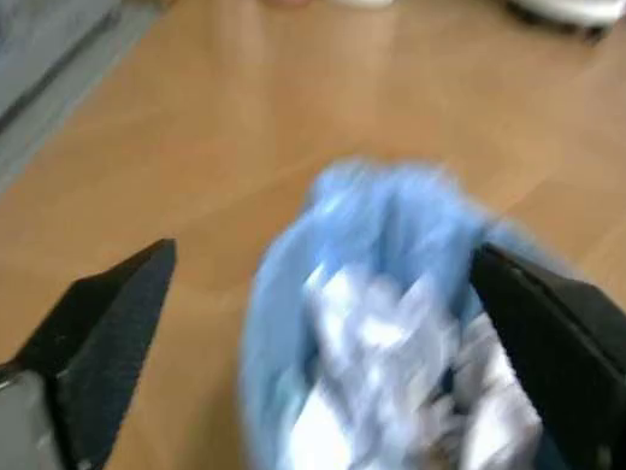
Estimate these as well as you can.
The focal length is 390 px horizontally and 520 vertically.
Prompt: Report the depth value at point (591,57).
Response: The camera is 137 centimeters from point (591,57).

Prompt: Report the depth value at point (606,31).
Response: The camera is 154 centimeters from point (606,31).

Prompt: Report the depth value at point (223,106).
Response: The camera is 91 centimeters from point (223,106).

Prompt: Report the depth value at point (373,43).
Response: The camera is 123 centimeters from point (373,43).

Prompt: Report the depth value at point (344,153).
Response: The camera is 84 centimeters from point (344,153).

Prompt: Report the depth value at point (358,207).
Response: The camera is 29 centimeters from point (358,207).

